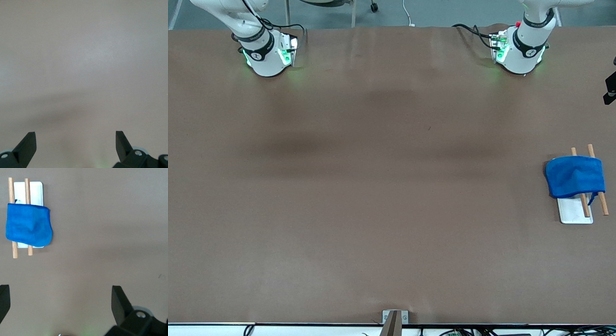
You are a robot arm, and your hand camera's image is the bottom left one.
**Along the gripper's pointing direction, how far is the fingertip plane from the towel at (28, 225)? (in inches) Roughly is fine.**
Around 15 inches forward.

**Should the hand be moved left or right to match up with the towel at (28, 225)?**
Left, no doubt.

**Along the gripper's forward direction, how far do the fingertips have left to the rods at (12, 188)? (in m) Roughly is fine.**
Around 0.35 meters to go.

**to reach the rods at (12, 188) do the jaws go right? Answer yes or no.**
No.

